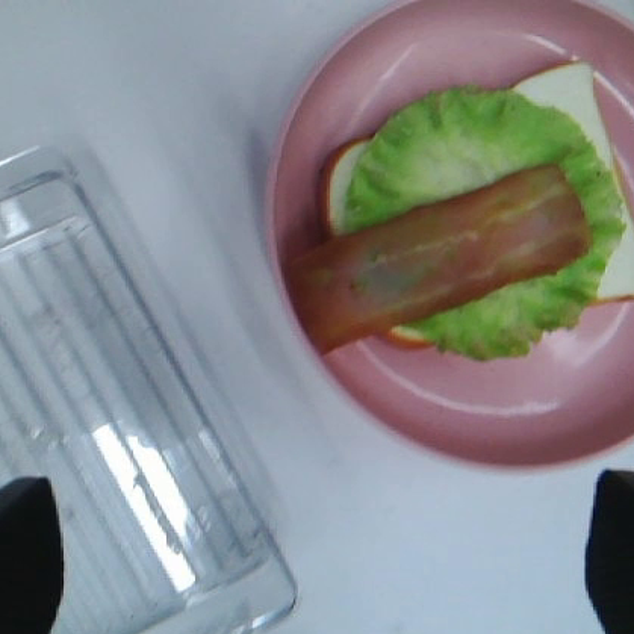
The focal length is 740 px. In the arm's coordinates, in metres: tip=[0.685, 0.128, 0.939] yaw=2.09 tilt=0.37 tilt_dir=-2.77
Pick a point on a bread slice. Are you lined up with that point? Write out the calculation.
Bread slice: pixel (563, 87)
Going straight down, the gripper lands at: (284, 402)
Offset right in the picture ≈ 0.116 m
Offset up in the picture ≈ 0.138 m
Picture right, in the arm's axes = (cos(yaw), sin(yaw)) = (cos(2.09), sin(2.09)) = (-0.496, 0.868)
Picture up, in the arm's axes = (-sin(yaw), cos(yaw)) = (-0.868, -0.496)
Move = offset right · picture right + offset up · picture up = 0.116 · (-0.496, 0.868) + 0.138 · (-0.868, -0.496) = (-0.177, 0.032) m
Goal = tip + move = (0.685, 0.128) + (-0.177, 0.032) = (0.508, 0.160) m
Distance to move = √((-0.177)² + 0.032²) = 0.180 m
Lined up (within 0.02 m)? 0.180 ≥ 0.02, so no
